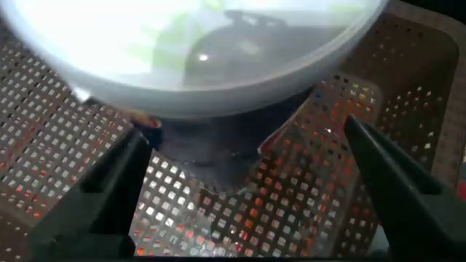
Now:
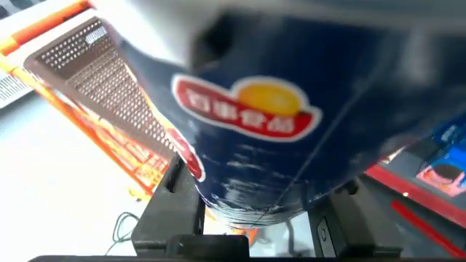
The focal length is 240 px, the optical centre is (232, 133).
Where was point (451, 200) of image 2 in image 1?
out of view
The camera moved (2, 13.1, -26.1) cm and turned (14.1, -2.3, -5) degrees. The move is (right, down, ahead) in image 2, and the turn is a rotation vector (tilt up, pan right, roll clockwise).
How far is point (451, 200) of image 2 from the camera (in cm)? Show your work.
Same point in image 1: out of view, so can't triangulate
Estimated depth: about 61.2 cm
